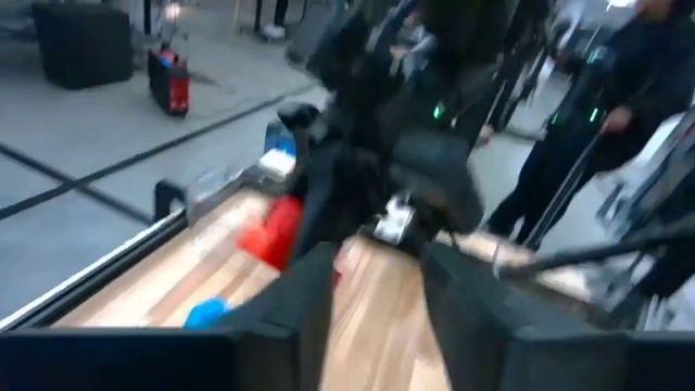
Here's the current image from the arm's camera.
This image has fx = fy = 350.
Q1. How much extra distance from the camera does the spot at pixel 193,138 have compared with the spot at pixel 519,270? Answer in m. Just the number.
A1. 2.08

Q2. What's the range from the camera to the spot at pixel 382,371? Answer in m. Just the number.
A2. 0.45

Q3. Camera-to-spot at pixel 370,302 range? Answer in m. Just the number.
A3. 0.55

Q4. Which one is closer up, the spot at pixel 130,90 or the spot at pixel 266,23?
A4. spot at pixel 130,90

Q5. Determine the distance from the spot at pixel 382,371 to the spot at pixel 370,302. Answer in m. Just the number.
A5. 0.11

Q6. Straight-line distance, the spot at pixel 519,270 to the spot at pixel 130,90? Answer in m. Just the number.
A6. 3.56

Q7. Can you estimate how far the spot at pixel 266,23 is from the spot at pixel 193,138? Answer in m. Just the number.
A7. 3.83

